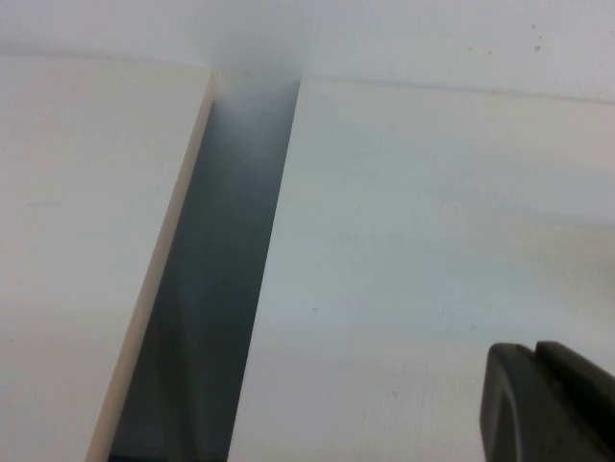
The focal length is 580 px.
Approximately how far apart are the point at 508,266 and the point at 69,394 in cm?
27.2

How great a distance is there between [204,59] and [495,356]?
556mm

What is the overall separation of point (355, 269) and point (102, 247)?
0.550 feet

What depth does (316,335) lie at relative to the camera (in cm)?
32.5

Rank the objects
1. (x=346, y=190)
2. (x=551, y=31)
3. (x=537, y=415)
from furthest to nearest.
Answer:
(x=551, y=31) → (x=346, y=190) → (x=537, y=415)

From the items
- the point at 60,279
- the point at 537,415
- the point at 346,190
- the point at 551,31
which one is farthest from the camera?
the point at 551,31

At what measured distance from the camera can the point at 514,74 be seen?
1.910 feet

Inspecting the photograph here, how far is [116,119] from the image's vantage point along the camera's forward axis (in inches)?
20.55

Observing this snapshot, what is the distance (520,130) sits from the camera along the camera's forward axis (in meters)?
0.533

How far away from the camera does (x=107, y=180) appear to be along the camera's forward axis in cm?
44.8

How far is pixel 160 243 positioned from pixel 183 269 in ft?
1.313

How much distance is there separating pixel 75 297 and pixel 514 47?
460mm

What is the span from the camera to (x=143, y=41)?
60.1 centimetres

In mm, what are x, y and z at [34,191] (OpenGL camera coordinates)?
(-199, 35, -432)

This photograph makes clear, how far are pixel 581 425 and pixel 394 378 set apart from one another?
0.231 metres

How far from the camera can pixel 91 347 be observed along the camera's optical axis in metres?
0.321

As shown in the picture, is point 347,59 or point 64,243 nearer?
point 64,243

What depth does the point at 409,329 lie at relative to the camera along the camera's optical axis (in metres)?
0.332

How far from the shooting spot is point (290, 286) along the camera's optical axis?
355 mm

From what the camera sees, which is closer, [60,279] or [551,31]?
[60,279]

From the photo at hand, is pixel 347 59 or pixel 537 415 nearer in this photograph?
pixel 537 415

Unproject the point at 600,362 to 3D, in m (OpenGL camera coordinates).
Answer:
(0.161, -0.067, -0.319)

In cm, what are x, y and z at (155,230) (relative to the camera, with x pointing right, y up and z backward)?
(-10.3, 0.6, -40.4)
